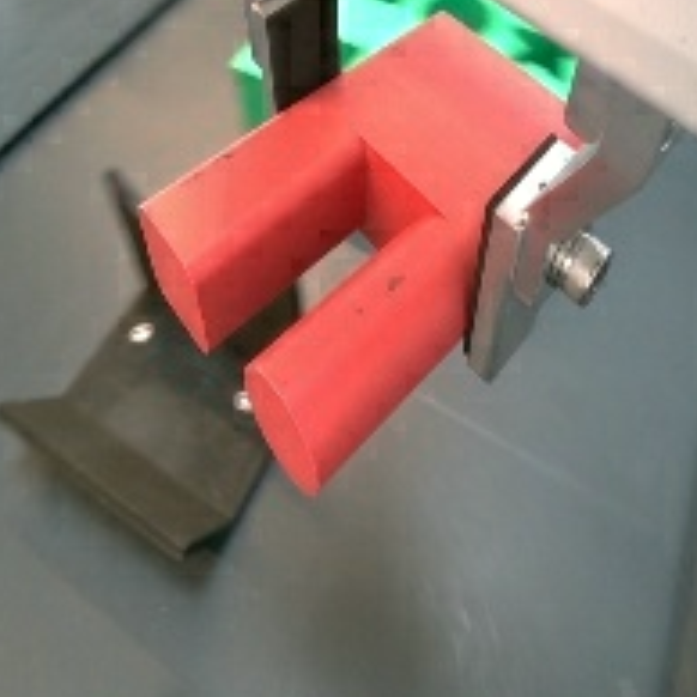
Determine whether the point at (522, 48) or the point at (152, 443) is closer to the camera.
The point at (152, 443)
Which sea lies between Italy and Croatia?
The Adriatic Sea
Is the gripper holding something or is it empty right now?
The gripper is holding something between its jaws.
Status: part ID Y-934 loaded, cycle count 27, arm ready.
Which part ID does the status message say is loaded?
Y-934
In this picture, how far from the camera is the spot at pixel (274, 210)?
13.4 cm
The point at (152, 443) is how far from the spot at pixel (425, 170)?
21.9 cm
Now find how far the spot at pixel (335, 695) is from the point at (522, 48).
34.0 cm
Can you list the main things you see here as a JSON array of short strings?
["red two-pronged block", "metal gripper jaws", "bolt", "dark bent metal bracket with screws", "green object", "grey surface"]
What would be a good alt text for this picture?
A robot gripper holds a red two-pronged part above a grey surface with a dark metal bracket on it.
